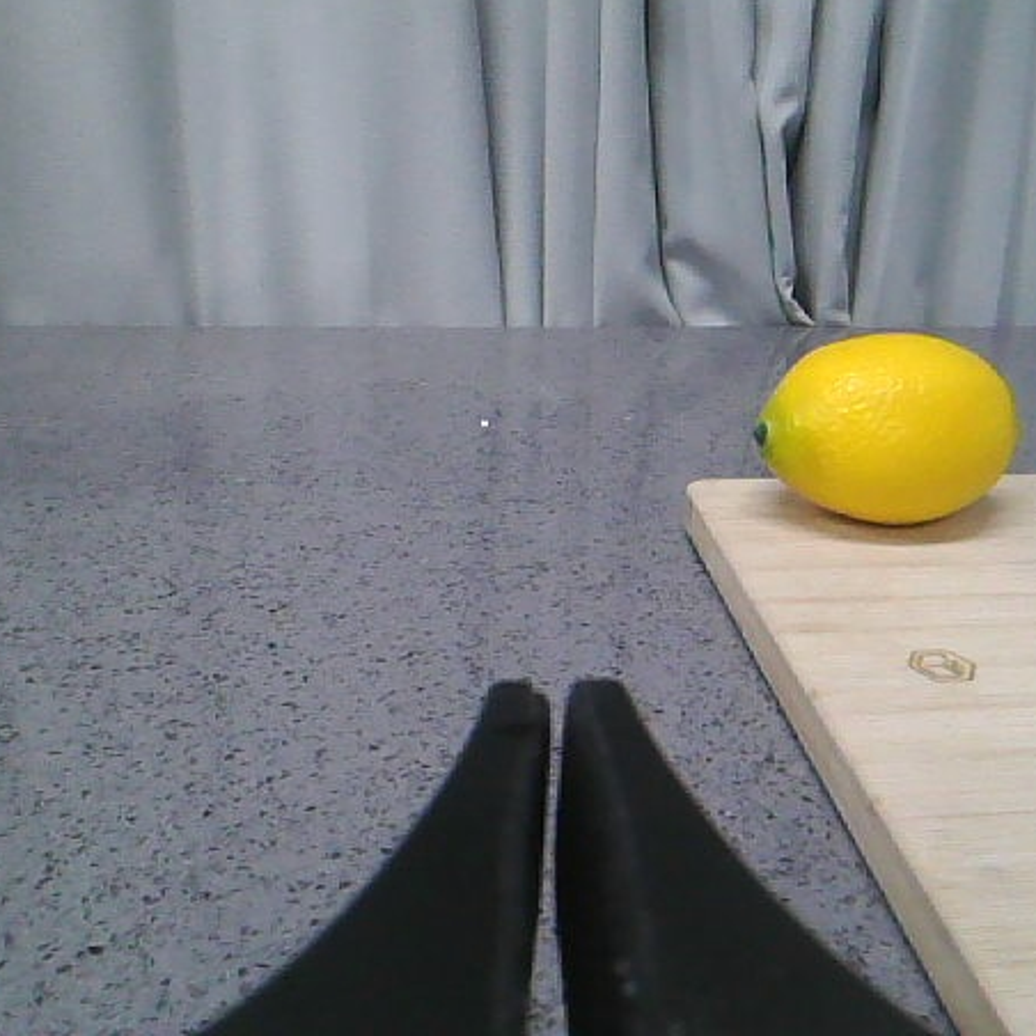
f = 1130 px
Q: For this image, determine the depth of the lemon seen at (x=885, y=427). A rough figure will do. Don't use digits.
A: thirty-five centimetres
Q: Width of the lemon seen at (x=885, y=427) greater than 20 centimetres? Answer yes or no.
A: no
